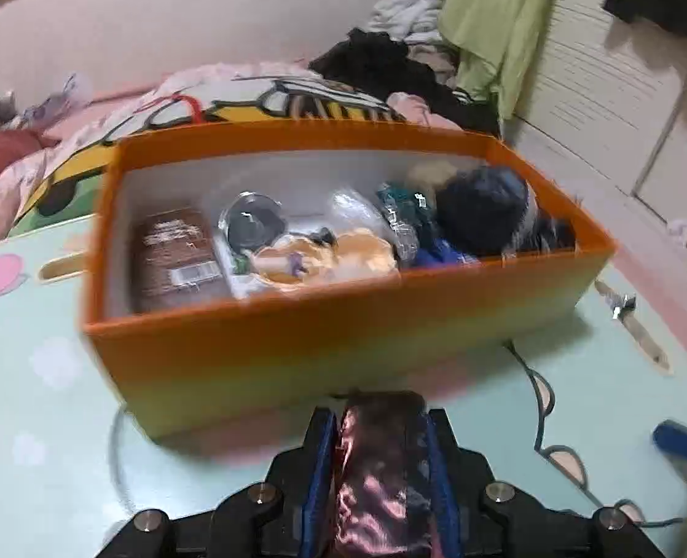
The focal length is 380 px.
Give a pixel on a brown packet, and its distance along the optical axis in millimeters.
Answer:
[176, 268], 173 millimeters

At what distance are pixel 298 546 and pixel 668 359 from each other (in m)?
0.302

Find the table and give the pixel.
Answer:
[40, 529]

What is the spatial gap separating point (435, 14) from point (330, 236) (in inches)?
51.42

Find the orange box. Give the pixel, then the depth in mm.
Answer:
[317,338], 121 mm

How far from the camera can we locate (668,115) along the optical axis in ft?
1.929

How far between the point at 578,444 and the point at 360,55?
1.221 m

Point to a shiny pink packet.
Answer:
(378, 486)

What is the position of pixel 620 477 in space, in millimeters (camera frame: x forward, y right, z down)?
(136, 143, 99)

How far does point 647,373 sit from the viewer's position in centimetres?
19.4

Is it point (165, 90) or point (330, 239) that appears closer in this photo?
point (330, 239)

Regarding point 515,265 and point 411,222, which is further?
point 411,222

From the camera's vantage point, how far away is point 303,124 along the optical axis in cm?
19.8

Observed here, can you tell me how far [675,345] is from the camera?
0.725ft

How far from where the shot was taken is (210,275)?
175 millimetres

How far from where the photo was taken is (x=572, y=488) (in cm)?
13.2

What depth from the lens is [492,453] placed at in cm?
14.4

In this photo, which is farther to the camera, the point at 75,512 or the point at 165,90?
the point at 165,90

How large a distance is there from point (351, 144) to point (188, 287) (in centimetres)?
12.2

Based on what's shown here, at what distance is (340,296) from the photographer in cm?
11.0

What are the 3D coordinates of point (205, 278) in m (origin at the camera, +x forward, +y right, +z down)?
(0.173, -0.066, -0.001)
